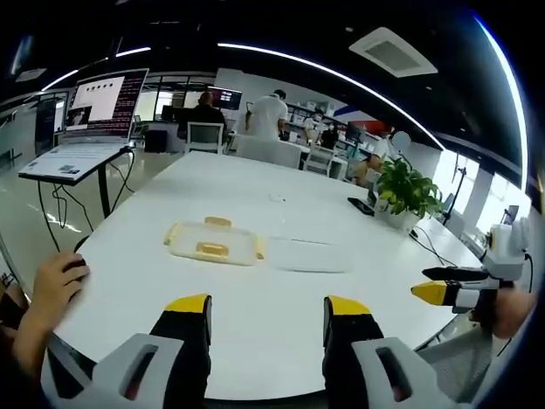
### Which object lies further away from the lens, the white table at (x=254, y=319) or the spot at (x=299, y=132)?
spot at (x=299, y=132)

### The spot at (x=273, y=83) farther than the spot at (x=300, y=324) by in m? Number only.
4.70

### Which is closer to where the photo was taken from, the spot at (x=198, y=145) or the spot at (x=258, y=120)?
spot at (x=198, y=145)

